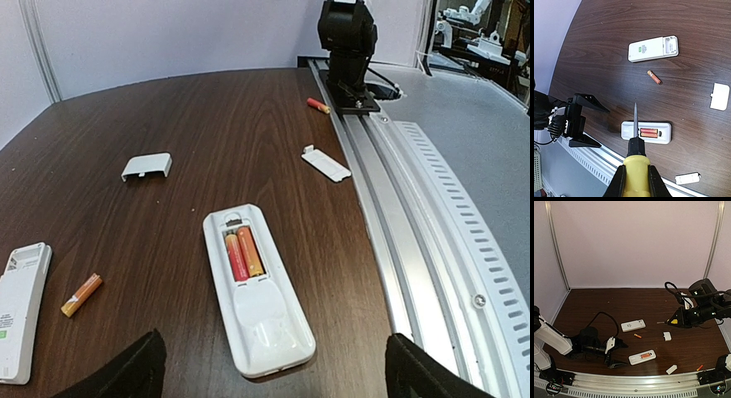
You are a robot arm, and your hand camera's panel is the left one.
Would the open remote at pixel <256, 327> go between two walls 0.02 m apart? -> no
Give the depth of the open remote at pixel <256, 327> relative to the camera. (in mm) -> around 150 mm
